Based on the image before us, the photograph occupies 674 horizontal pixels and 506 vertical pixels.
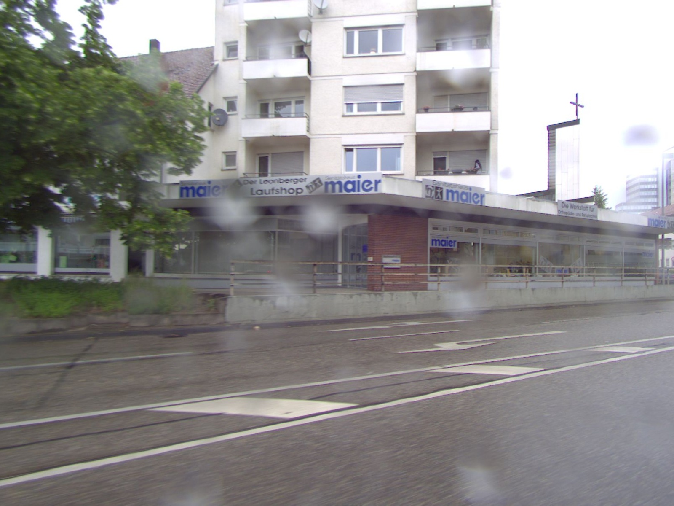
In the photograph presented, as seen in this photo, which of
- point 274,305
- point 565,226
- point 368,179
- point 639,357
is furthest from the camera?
point 565,226

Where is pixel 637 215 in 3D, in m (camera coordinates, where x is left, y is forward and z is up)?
(-15.58, 20.94, 1.86)

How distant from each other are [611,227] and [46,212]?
2526 cm

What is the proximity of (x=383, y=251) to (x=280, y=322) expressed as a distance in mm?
5579

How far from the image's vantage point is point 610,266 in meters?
23.2

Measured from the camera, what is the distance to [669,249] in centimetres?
5357

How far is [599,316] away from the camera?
11949mm

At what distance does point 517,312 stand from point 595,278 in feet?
38.3

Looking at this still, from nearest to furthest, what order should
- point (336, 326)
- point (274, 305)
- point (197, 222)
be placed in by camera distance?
point (274, 305), point (336, 326), point (197, 222)

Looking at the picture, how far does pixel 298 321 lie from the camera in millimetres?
11037

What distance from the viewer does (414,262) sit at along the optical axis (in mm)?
13507

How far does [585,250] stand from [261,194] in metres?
19.9

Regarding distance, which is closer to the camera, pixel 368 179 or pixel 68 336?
pixel 68 336

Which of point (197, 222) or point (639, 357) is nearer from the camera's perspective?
point (639, 357)

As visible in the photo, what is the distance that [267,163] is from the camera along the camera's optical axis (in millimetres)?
21859

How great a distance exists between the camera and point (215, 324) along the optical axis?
10.3m

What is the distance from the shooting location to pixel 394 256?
1520 cm

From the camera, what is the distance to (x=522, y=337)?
8.04 metres

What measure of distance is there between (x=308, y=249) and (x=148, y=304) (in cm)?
770

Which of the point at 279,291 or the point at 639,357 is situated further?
the point at 279,291

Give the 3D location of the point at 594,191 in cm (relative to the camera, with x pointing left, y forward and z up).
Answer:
(-2516, 3960, 581)

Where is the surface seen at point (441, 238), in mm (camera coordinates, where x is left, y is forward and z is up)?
(-4184, 16380, 535)

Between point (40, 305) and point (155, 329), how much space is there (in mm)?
2475
